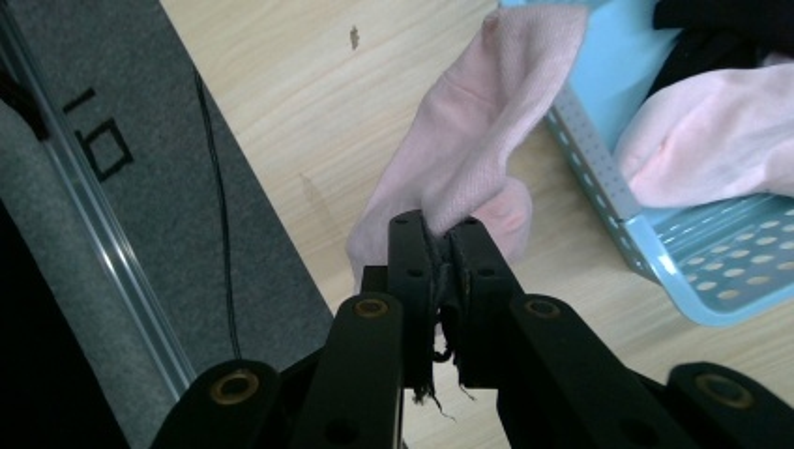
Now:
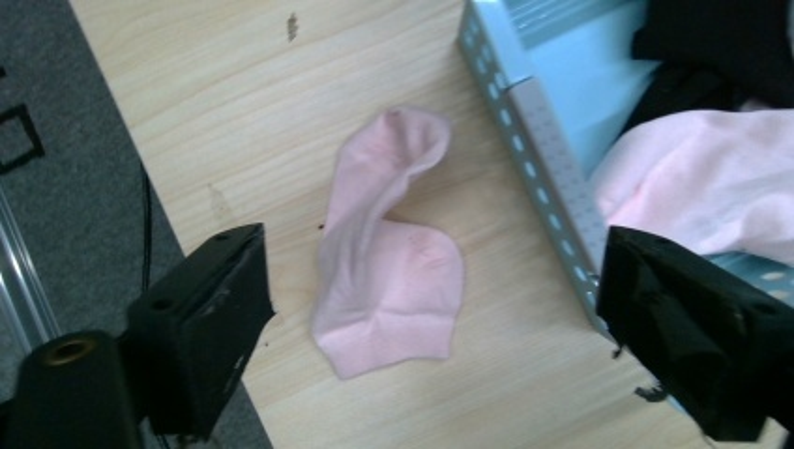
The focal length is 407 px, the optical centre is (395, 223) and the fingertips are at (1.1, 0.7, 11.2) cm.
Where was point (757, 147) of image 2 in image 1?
[772, 98]
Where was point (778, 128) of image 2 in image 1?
[791, 79]
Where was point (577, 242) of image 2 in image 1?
[604, 195]
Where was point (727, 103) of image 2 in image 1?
[750, 58]
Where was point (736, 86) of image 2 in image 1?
[758, 42]
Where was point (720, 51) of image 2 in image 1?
[736, 13]
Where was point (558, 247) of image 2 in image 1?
[594, 202]
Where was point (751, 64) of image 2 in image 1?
[769, 21]
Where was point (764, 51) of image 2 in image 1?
[782, 7]
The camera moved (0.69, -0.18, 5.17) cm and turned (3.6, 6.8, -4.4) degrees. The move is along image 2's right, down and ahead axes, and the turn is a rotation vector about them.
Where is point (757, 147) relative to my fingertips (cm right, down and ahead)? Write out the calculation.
Same point in image 1: (772, 98)
Lens distortion: small
With the camera's turn undone = (772, 98) rotated by (-3.6, -6.8, 4.4) degrees = (693, 160)
Parallax in x = 693 - 757 = -64 px
Pixels from centre = 693 - 395 = 298 px
Depth = (focal length * move right - pixels from centre * move ahead) / parallax = (407 * 0.69 - 298 * 5.17) / (-64) = (280.83 - 1540.66) / (-64) = -1259.83 / (-64) = 19.7 cm
Right of the camera: about 17.8 cm
Down from the camera: about -3.7 cm
From the fingertips = (right, down, depth) - fingertips = (17.8, -3.7, 19.7) - (1.1, 0.7, 11.2) = (16.7, -4.4, 8.5) cm
Between the fingers? no
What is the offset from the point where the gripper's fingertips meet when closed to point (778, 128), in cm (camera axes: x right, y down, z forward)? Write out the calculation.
Same point in image 1: (791, 79)
Lens distortion: small
With the camera's turn undone = (791, 79) rotated by (-3.6, -6.8, 4.4) degrees = (708, 145)
Parallax in x = 708 - 778 = -70 px
Pixels from centre = 708 - 395 = 313 px
Depth = (focal length * move right - pixels from centre * move ahead) / parallax = (407 * 0.69 - 313 * 5.17) / (-70) = (280.83 - 1618.21) / (-70) = -1337.38 / (-70) = 19.1 cm
Right of the camera: about 18.2 cm
Down from the camera: about -4.5 cm
From the fingertips = (right, down, depth) - fingertips = (18.2, -4.5, 19.1) - (1.1, 0.7, 11.2) = (17.1, -5.2, 7.9) cm
Between the fingers? no
